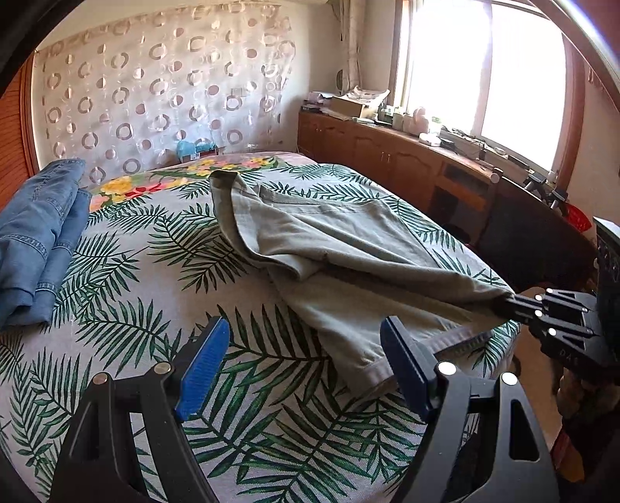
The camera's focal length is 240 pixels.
Tell me the distance from the viewpoint to the spot at (201, 244).
About 0.261 m
Identify the one closer to the camera: the spot at (249, 78) or the pants at (349, 252).
The pants at (349, 252)
Not the pixel distance, the real one: how far is the pants at (349, 252) from the bed at (136, 252)?
About 0.246 m
How far is the spot at (278, 112) located from the spot at (321, 119)?
About 0.428 m
Would you say the spot at (278, 112) is behind the bed at (136, 252), depth-wise, from the camera's view? Answer yes or no.
Yes
From this vantage point, how far off is the spot at (321, 119)?
About 1.831 m
